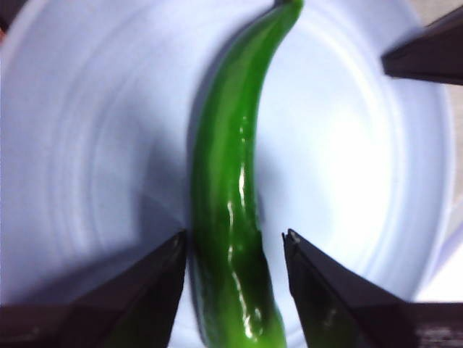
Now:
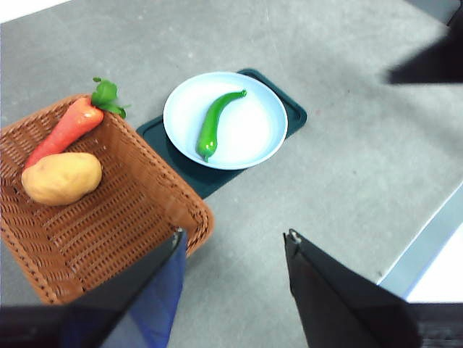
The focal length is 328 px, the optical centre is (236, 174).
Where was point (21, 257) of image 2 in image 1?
out of view
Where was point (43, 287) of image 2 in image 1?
out of view
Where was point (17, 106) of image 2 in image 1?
out of view
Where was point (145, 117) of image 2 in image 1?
out of view
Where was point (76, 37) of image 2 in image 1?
out of view
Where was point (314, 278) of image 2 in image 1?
on the gripper
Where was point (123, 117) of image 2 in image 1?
out of view
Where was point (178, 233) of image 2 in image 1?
on the gripper
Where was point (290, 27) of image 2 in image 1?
out of view
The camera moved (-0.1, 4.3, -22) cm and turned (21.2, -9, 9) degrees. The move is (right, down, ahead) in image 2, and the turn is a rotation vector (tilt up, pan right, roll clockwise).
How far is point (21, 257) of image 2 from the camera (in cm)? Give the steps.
Same point in image 1: out of view, so can't triangulate
Depth by eye: about 35.4 cm
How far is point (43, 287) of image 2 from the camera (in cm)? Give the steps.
Same point in image 1: out of view, so can't triangulate
Depth by eye: about 34.0 cm
